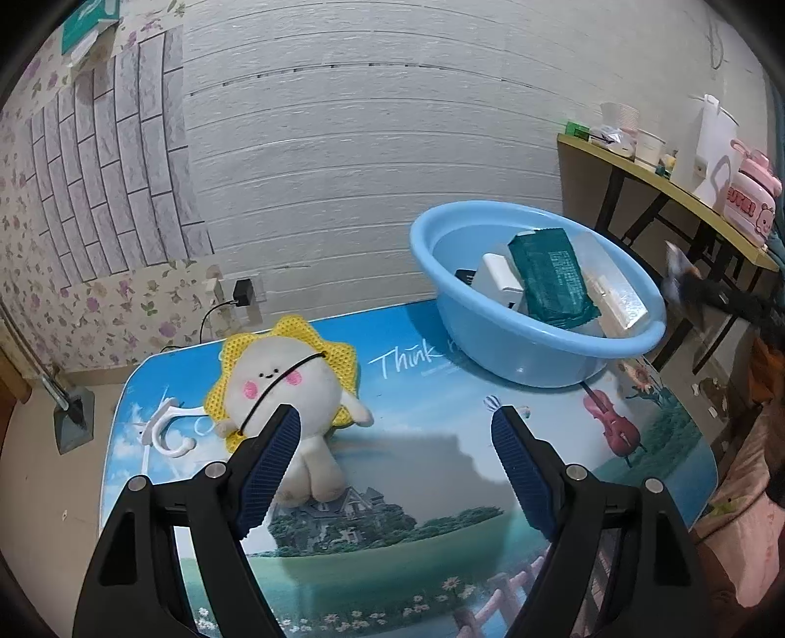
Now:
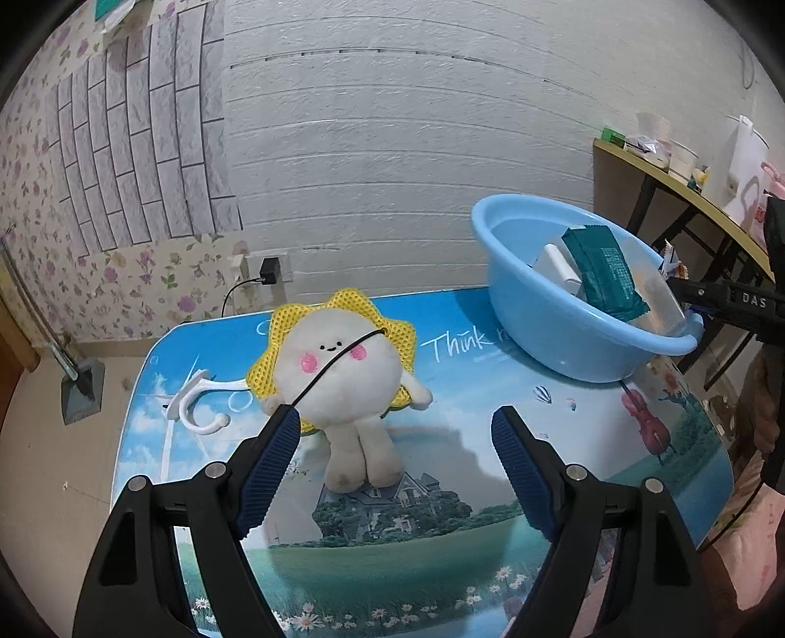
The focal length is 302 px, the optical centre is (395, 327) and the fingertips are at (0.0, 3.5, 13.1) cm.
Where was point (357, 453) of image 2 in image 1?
[302, 470]
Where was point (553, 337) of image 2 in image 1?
[498, 347]
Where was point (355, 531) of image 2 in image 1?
[306, 542]
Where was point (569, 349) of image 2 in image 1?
[519, 357]
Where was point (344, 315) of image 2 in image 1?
[284, 342]
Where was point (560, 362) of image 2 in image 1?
[513, 370]
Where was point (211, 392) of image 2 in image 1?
[179, 418]
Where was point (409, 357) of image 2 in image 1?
[349, 377]
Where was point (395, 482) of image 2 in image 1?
[338, 496]
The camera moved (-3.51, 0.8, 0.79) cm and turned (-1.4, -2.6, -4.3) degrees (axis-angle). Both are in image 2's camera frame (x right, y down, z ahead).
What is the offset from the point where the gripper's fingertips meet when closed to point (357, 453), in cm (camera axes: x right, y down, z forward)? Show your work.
In image 1: (302, 470)
Lens distortion: too large to triangulate
Estimated depth ≈ 16.4 cm
Right of the camera ≈ -2.2 cm
Down from the camera ≈ 7.3 cm
From the fingertips = (right, down, depth) − fingertips = (-2.2, 7.3, 16.4) − (0.0, 3.5, 13.1) = (-2.2, 3.8, 3.3) cm
Is that point where the fingertips would close? no
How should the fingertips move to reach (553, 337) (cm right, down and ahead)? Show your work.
In image 1: (498, 347)
Lens distortion: too large to triangulate
Estimated depth ≈ 20.3 cm
Right of the camera ≈ 11.8 cm
Down from the camera ≈ 0.8 cm
From the fingertips = (right, down, depth) − fingertips = (11.8, 0.8, 20.3) − (0.0, 3.5, 13.1) = (11.8, -2.7, 7.2) cm
Is that point where the fingertips would close? no
